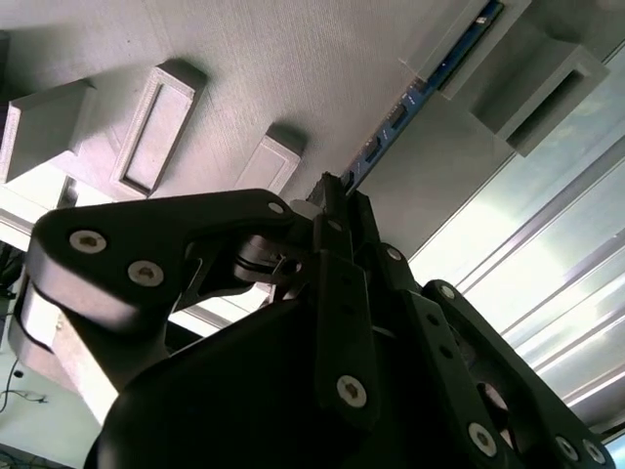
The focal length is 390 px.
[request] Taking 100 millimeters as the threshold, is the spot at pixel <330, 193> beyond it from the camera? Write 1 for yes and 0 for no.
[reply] 1
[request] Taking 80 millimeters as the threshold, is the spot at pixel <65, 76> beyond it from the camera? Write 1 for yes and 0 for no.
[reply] 1
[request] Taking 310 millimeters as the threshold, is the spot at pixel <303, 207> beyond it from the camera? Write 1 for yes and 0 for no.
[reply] 0
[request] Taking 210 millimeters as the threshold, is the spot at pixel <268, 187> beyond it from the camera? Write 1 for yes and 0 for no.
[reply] 0
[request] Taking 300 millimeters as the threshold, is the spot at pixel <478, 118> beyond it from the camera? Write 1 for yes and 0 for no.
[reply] 0
